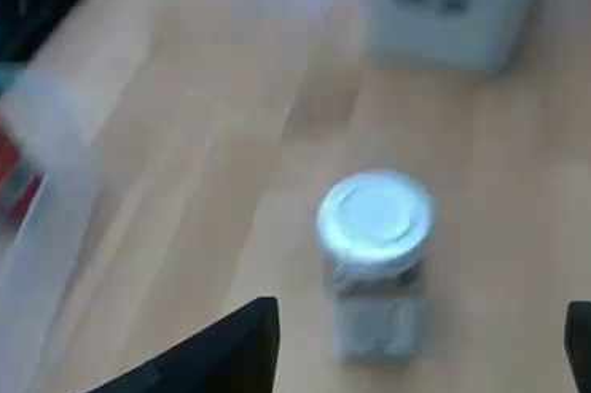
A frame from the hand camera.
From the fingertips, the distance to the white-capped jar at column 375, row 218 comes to 0.098 m.
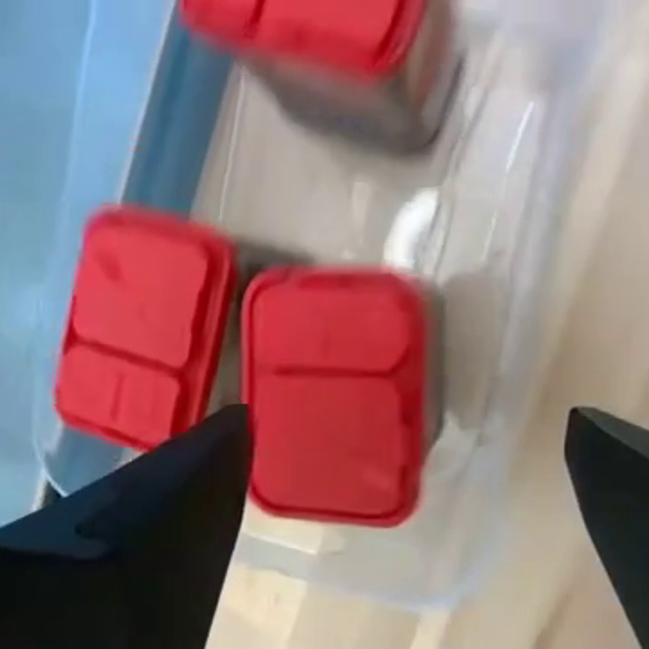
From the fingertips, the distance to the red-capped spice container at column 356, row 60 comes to 0.085 m.
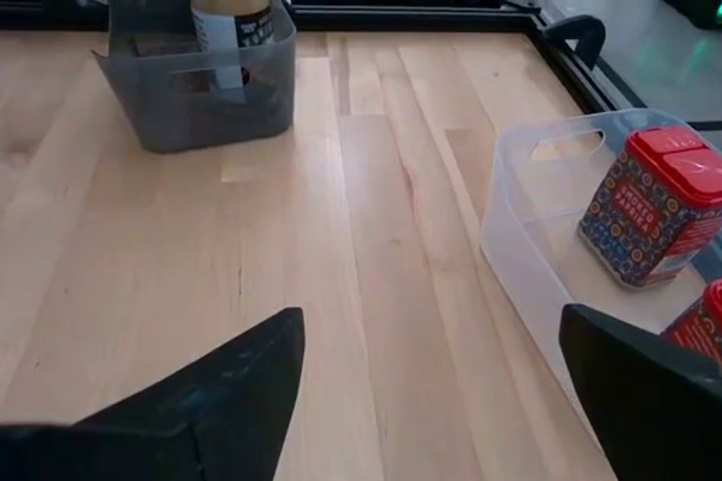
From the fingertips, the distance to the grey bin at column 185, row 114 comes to 0.305 m.
